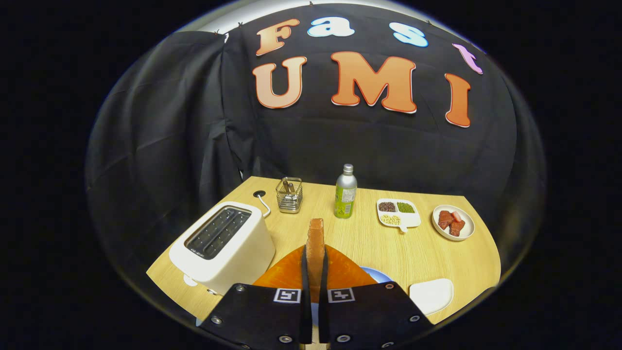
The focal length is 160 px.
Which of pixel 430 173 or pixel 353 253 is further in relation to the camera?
pixel 430 173

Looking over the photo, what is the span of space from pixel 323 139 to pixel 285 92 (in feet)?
1.09

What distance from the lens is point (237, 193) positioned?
636mm

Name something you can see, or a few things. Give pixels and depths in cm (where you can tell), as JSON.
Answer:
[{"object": "blue plate", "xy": [376, 275]}, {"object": "bread slice", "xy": [316, 243]}, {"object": "toaster", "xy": [223, 245], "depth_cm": 19.8}]

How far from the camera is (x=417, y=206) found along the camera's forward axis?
533 millimetres

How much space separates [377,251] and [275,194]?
45.0cm

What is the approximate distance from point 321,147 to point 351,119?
0.679 feet

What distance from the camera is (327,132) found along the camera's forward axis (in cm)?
69.1

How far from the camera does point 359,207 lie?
548mm

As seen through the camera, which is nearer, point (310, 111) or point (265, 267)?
point (265, 267)

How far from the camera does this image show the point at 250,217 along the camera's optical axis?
26.1 centimetres

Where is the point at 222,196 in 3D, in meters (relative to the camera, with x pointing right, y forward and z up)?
(-0.599, 0.908, -0.113)

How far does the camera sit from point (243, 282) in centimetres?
20.3

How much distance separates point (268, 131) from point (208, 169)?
1.411 feet

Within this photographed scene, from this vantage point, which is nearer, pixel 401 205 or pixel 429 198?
pixel 401 205

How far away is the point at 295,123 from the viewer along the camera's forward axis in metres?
0.72

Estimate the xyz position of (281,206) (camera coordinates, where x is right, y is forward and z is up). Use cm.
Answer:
(-11.2, 51.9, -9.5)

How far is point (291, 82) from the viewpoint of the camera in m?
0.60
